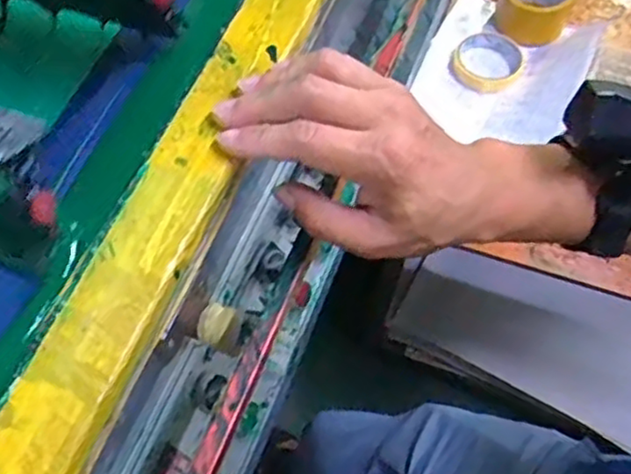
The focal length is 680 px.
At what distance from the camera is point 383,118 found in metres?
0.338

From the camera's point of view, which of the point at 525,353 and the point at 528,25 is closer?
the point at 528,25

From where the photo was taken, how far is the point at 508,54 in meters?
0.902

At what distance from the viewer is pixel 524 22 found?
3.156 ft

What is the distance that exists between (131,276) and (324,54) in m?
0.145

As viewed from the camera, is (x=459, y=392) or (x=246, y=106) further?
(x=459, y=392)

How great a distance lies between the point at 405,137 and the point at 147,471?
0.308 meters

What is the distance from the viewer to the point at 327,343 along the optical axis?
4.243ft

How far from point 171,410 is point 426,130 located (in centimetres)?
28.4

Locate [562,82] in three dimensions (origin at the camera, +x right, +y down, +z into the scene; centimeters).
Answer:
(30.0, -18.7, 83.3)

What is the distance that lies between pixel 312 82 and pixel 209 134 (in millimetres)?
60

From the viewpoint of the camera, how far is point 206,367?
523 mm

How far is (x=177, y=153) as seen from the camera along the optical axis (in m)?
0.344

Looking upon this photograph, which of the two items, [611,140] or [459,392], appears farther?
[459,392]

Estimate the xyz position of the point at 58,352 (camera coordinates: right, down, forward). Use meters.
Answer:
(-0.111, 0.050, 0.291)

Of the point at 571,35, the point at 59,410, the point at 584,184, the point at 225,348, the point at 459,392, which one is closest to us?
the point at 59,410

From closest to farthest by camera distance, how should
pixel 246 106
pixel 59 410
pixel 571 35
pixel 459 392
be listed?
pixel 59 410 → pixel 246 106 → pixel 571 35 → pixel 459 392

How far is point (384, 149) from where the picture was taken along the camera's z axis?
327mm

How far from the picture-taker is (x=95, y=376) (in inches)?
11.31

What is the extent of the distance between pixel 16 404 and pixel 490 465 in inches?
17.22

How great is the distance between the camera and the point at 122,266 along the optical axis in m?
0.313

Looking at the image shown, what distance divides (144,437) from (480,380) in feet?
2.745

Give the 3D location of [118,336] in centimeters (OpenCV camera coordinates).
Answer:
(-8.7, 4.4, 29.7)
